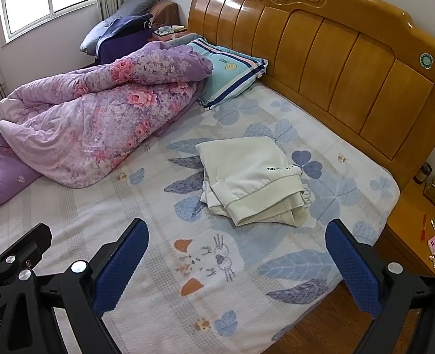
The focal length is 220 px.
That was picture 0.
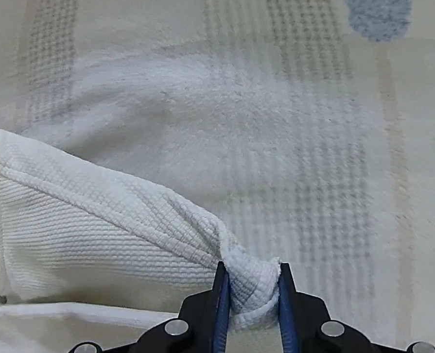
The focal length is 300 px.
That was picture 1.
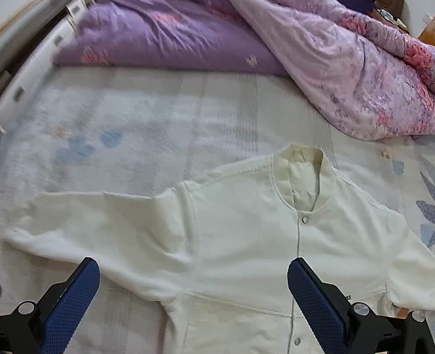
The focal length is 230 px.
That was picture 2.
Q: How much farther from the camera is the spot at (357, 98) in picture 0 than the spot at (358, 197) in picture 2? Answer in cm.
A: 19.8 centimeters
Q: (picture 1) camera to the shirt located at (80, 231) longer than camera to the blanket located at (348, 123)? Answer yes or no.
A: No
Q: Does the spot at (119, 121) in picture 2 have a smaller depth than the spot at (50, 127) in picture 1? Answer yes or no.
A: No
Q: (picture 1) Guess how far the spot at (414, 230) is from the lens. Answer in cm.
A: 18.7 centimeters
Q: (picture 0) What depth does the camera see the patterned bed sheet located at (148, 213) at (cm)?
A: 66.7 centimeters
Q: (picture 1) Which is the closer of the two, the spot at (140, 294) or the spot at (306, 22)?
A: The spot at (140, 294)
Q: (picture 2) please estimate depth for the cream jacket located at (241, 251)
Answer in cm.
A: 42.9 centimeters
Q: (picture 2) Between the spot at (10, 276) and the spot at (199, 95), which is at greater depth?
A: The spot at (199, 95)
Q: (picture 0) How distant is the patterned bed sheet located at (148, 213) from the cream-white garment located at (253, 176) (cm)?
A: 34.6 centimeters
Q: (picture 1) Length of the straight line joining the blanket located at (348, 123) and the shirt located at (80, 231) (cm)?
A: 18.3 centimeters
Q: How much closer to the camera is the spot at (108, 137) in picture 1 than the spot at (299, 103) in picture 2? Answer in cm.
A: 41.9 centimeters
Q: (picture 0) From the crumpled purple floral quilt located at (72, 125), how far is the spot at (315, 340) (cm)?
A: 143.9 centimeters
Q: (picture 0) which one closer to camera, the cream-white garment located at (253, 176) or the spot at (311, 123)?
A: The cream-white garment located at (253, 176)
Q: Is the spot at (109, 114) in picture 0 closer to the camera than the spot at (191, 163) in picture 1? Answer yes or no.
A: No
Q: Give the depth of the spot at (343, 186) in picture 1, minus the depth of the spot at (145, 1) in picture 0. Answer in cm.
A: -153.5 centimeters
